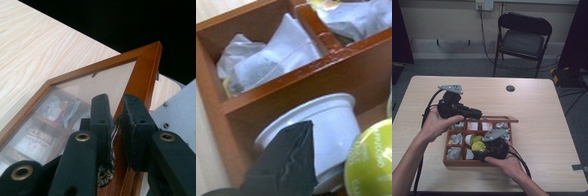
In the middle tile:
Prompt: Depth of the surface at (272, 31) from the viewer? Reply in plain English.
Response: 18.9 centimeters from the camera.

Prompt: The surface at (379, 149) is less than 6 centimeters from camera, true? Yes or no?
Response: No.

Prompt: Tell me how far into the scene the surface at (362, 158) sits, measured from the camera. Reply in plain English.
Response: 11.8 centimeters.

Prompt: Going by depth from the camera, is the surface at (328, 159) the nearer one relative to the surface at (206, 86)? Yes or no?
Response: Yes.

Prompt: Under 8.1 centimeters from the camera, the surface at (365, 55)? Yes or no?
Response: No.

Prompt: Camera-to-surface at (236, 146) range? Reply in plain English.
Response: 12.4 centimeters or so.

